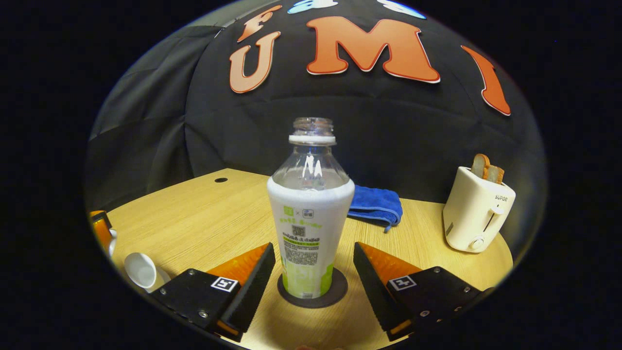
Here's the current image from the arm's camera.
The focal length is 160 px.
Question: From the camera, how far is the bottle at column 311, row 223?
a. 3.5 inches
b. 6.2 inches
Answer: a. 3.5 inches

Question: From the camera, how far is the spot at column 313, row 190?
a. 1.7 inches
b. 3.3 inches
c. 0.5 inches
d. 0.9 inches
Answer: b. 3.3 inches

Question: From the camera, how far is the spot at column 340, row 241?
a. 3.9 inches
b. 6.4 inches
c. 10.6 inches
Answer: c. 10.6 inches

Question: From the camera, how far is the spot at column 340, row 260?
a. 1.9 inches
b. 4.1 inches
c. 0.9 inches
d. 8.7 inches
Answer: d. 8.7 inches

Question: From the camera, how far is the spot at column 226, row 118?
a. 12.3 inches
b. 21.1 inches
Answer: b. 21.1 inches

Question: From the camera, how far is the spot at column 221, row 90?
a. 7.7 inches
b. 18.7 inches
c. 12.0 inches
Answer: b. 18.7 inches

